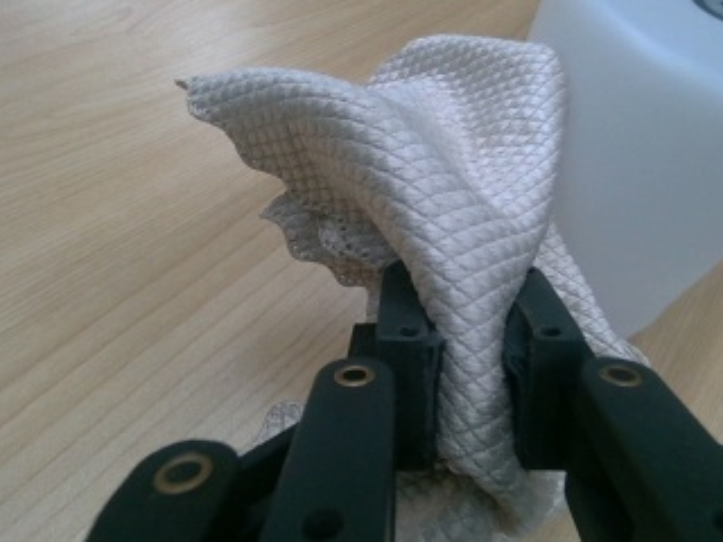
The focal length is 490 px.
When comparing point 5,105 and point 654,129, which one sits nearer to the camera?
point 654,129

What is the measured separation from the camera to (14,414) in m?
0.164

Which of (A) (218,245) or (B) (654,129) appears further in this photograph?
(A) (218,245)

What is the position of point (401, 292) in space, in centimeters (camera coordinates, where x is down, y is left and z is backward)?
(0.4, -0.7, -9.0)

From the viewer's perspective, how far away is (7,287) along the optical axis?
188 mm

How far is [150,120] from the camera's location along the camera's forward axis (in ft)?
0.782

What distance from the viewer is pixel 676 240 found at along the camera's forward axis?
122 millimetres

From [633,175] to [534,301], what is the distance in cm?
5.7

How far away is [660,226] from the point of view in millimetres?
121

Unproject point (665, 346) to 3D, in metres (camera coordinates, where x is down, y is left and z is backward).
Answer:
(0.032, -0.126, -0.192)

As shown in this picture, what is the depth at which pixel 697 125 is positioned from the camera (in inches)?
3.90

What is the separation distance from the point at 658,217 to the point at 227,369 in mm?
144

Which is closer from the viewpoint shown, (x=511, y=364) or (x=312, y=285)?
(x=511, y=364)

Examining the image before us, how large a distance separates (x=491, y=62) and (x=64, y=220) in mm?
178

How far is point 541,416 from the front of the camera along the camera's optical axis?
0.074 m

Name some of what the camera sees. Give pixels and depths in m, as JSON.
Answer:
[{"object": "cloth", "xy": [439, 193], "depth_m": 0.083}, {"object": "white cup", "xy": [697, 145], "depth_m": 0.102}]

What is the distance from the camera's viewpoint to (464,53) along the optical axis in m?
0.111

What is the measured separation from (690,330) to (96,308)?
0.236 meters
